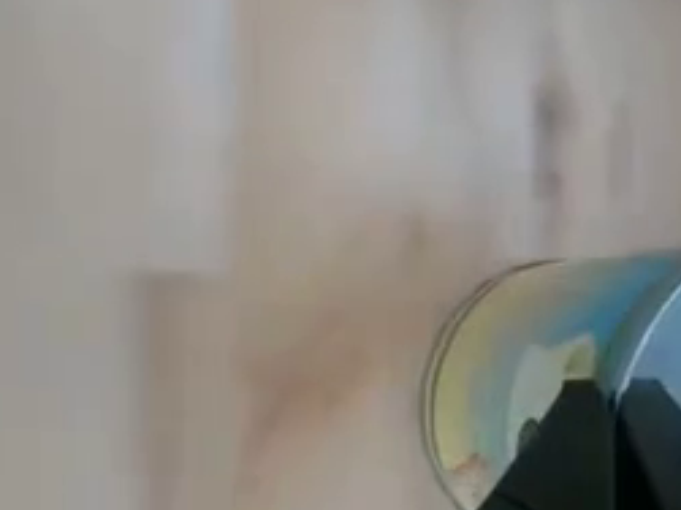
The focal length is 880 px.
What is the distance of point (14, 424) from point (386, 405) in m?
0.088

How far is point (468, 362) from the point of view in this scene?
209 millimetres

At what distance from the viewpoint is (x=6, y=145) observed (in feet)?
0.717

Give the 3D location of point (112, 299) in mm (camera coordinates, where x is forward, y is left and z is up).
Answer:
(223, 53, -11)

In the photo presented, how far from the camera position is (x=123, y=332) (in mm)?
223

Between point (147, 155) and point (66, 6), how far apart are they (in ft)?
0.124

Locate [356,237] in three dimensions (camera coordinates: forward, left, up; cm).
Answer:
(22.5, -0.5, 0.4)

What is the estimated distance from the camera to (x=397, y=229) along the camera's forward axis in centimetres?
22.6

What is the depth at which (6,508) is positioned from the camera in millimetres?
225

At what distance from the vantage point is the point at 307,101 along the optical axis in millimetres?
222

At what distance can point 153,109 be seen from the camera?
0.220 metres

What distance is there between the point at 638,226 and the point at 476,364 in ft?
0.214

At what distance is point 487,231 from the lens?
22.7 cm

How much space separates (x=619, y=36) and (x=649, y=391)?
15.6cm

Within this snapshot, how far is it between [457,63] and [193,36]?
6.4 centimetres

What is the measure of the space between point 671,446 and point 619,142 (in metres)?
0.163

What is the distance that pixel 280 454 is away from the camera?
228 mm

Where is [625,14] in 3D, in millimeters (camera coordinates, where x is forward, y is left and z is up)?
(225, -76, 64)
